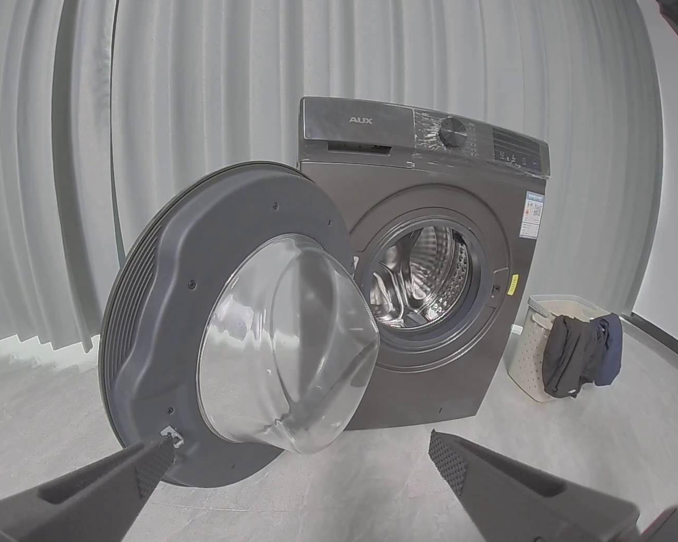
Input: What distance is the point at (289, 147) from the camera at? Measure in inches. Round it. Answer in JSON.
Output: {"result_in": 37}
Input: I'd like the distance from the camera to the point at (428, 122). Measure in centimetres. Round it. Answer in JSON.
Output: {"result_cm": 50}
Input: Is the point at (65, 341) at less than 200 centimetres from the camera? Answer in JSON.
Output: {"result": true}
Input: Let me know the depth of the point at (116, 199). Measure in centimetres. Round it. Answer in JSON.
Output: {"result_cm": 82}
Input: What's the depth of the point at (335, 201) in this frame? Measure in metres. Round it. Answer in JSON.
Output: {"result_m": 0.52}
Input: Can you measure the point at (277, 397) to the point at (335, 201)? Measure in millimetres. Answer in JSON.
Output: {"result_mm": 382}
